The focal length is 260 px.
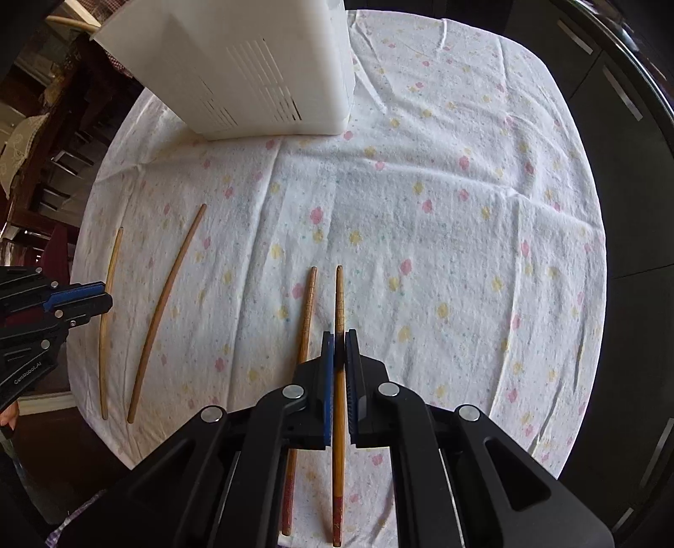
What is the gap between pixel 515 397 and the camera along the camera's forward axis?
0.129 m

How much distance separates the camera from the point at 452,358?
141 millimetres

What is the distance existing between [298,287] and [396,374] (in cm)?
8.0

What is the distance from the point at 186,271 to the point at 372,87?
0.213 m

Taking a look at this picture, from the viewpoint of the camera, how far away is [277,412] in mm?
62

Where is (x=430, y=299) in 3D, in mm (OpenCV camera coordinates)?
(57, 13, 148)

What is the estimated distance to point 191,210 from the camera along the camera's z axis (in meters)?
0.185

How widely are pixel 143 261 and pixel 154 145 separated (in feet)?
0.453

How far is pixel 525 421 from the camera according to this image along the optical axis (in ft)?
0.407

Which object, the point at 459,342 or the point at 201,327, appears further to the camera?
the point at 201,327

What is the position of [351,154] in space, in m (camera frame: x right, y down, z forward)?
(0.012, -0.086, 0.168)

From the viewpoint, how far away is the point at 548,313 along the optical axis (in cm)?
13.3

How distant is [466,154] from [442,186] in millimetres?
36

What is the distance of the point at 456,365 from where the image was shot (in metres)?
0.140

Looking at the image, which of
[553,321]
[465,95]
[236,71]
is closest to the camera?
[236,71]

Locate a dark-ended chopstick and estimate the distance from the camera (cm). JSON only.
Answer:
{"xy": [339, 294], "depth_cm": 15.3}

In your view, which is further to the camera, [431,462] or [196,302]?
[196,302]

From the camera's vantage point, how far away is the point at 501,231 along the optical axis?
0.475ft
